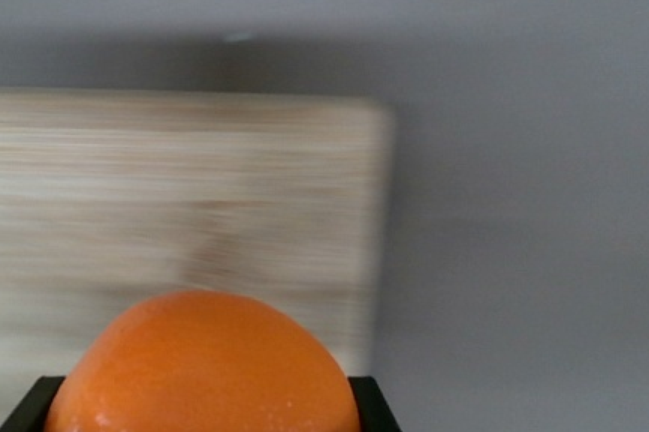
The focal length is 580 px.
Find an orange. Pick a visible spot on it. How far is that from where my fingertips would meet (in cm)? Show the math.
Where the fingertips would meet: at (207, 397), depth ≈ 16.4 cm
Orange: at (203, 414), depth ≈ 11.1 cm
Forward = object depth - fingertip depth = 11.1 - 16.4 = -5.3 cm
Right of the fingertips ≈ 0.3 cm
Down from the fingertips ≈ -1.7 cm
Straight-line distance = √(forward² + right² + down²) = √((-5.3)² + 0.3² + (-1.7)²) = 5.6 cm
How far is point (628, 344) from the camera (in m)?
0.235
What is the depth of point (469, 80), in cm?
19.9
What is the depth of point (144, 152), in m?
0.192
